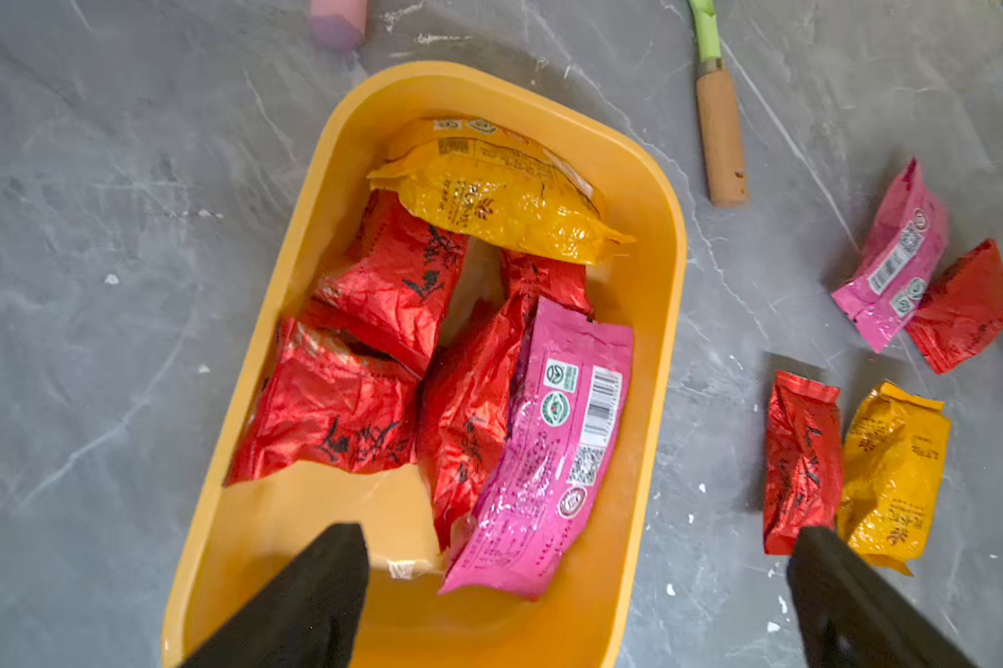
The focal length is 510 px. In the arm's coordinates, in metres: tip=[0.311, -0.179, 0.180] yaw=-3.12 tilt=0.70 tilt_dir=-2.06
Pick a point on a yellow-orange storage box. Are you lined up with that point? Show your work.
Yellow-orange storage box: pixel (469, 659)
Spot straight below the gripper: (458, 442)
Offset right in the image ~ 0.014 m
Offset up in the image ~ -0.096 m
Image right, in the arm's axes = (cos(yaw), sin(yaw)) = (cos(-3.12), sin(-3.12)) = (-1.000, -0.022)
Image up, in the arm's axes = (-sin(yaw), cos(yaw)) = (0.022, -1.000)
Move = offset right * image right + offset up * image up = 0.014 * (-1.000, -0.022) + (-0.096) * (0.022, -1.000) = (-0.016, 0.096) m
Target = tip + move = (0.311, -0.179) + (-0.016, 0.096) = (0.295, -0.083) m
Distance to move = sqrt((-0.016)**2 + 0.096**2) = 0.097 m
Lined up (within 0.02 m)? 0.097 >= 0.02, so no
